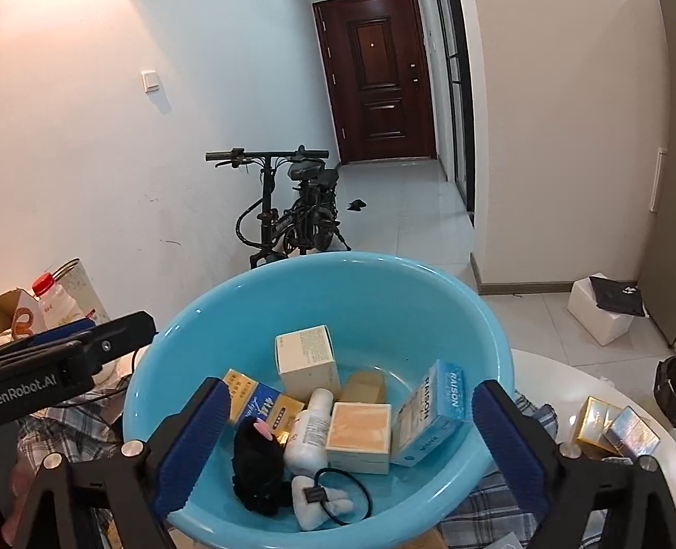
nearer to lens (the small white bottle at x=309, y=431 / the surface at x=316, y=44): small white bottle at x=309, y=431
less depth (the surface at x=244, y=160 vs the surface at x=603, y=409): surface at x=603, y=409
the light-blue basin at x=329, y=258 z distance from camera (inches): 13.8
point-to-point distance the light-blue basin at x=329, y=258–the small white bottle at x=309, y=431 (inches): 7.1
